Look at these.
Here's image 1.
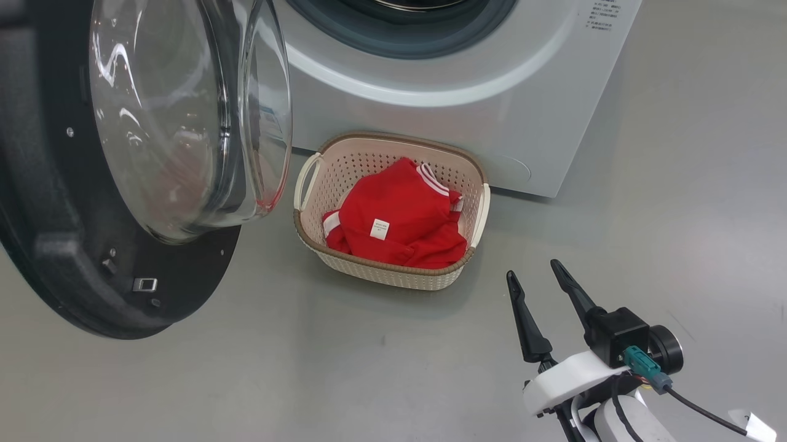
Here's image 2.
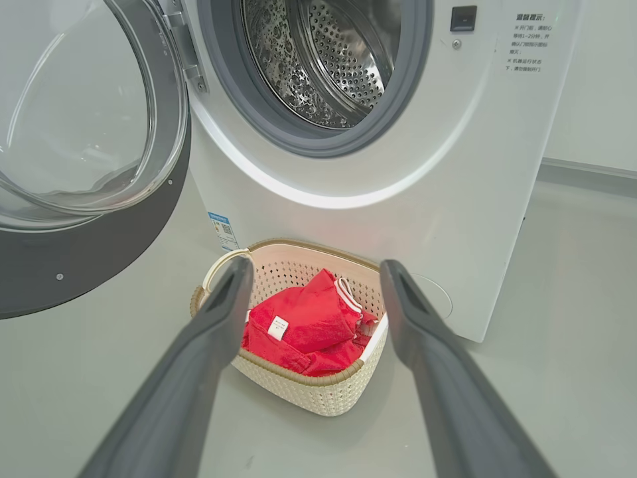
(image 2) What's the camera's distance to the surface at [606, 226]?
About 78.5 cm
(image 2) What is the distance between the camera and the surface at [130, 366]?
About 59.1 cm
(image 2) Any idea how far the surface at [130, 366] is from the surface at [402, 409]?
About 50.1 cm
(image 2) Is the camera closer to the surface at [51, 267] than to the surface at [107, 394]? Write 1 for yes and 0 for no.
1
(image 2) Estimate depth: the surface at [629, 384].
About 48.0 cm
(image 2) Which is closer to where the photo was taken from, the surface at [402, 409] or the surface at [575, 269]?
The surface at [402, 409]
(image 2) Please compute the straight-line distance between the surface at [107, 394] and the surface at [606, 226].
About 112.6 cm
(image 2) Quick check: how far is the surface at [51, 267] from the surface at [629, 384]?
About 79.5 cm
